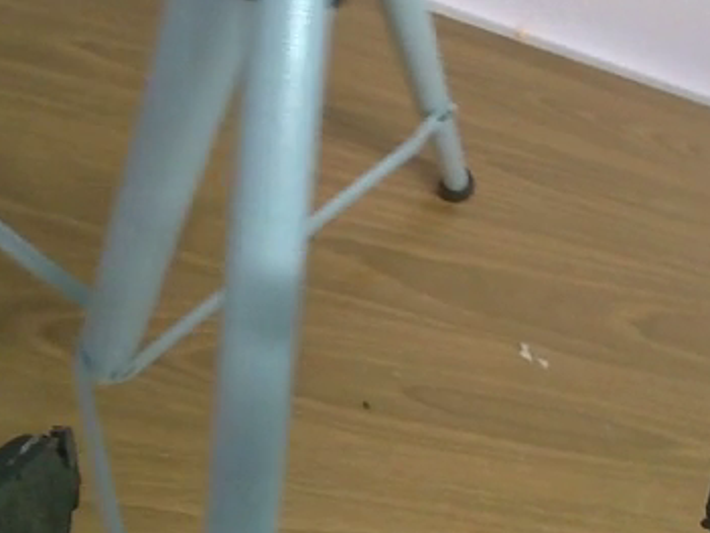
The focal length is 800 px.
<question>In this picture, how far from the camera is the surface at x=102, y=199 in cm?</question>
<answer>36.0</answer>
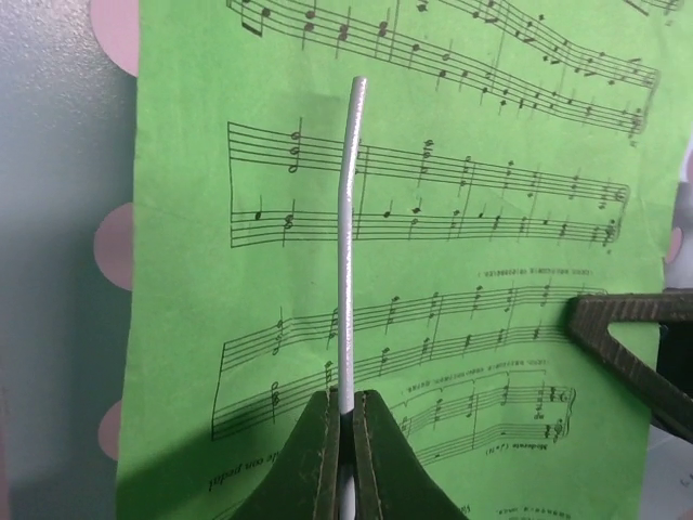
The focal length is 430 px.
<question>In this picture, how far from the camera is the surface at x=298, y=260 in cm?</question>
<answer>10.3</answer>
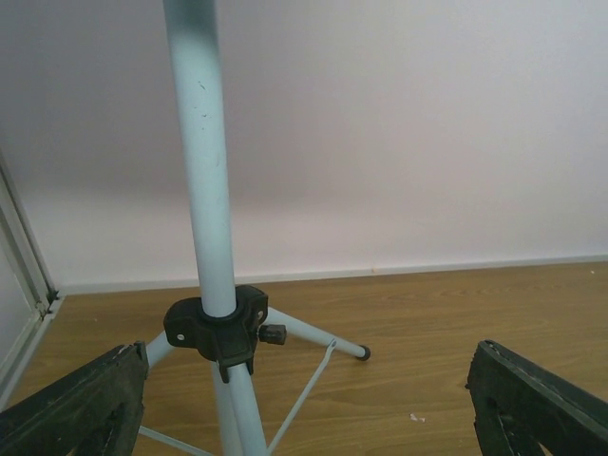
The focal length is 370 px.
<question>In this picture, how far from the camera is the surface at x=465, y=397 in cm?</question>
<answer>45.7</answer>
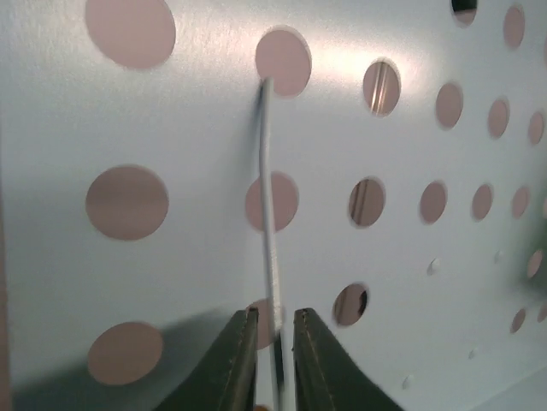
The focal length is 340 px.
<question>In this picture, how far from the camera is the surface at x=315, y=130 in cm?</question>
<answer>11.2</answer>
